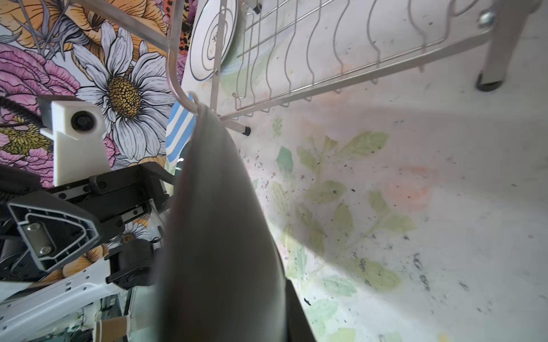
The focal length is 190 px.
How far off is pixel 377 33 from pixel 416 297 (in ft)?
0.89

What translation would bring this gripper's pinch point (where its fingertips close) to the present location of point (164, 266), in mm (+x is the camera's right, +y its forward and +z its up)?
(-32, -34, 25)

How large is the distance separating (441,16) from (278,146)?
22.1 centimetres

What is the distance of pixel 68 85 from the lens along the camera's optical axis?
0.48 meters

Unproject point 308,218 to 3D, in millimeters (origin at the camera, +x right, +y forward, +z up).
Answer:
(56, 267, -50)

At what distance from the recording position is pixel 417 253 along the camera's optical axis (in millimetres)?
185

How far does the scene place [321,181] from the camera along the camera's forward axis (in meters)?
0.26

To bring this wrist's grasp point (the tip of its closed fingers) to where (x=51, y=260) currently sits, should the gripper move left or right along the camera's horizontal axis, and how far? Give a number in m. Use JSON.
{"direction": "left", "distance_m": 0.184}

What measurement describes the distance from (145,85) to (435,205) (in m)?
0.73

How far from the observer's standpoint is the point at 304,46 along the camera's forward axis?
0.29 metres

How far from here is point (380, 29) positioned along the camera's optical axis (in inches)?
8.75

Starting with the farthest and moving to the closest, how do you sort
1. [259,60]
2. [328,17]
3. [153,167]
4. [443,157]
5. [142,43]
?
[142,43] → [259,60] → [328,17] → [153,167] → [443,157]

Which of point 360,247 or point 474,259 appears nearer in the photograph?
point 474,259

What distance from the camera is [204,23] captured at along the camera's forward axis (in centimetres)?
49.8

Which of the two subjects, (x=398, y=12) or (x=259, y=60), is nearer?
(x=398, y=12)

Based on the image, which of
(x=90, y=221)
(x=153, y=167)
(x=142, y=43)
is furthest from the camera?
(x=142, y=43)

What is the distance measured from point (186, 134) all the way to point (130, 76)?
23.7 centimetres

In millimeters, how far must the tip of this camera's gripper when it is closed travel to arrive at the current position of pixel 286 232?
200

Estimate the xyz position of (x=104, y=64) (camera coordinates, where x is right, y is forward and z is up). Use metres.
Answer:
(-0.440, 0.515, 0.295)

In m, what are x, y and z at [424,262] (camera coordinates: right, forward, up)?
(0.148, 0.181, -0.073)

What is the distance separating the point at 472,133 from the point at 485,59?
60mm

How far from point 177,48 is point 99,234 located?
240 millimetres

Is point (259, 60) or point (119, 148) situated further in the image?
point (119, 148)

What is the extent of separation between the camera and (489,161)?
159 millimetres

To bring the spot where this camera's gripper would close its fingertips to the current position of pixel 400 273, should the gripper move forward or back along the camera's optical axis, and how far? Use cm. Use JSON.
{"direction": "forward", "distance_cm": 9.9}

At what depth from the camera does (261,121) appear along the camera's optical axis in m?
0.35

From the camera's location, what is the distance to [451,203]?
0.564ft
